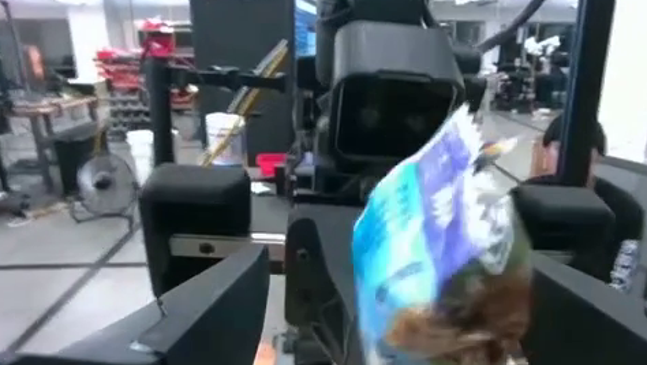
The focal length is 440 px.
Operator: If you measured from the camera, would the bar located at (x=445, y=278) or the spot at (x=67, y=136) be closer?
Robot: The bar located at (x=445, y=278).
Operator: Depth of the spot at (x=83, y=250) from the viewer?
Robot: About 10.2ft.
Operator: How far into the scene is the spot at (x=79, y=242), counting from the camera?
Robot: About 10.7ft.
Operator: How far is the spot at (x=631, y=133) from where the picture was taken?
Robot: About 11.8ft.
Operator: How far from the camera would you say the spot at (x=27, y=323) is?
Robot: About 7.7ft.
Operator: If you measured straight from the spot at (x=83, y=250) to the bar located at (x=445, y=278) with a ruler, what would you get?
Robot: About 11.5ft.
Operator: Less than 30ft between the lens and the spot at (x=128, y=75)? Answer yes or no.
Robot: Yes.
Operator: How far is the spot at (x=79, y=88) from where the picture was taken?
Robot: About 14.6ft.
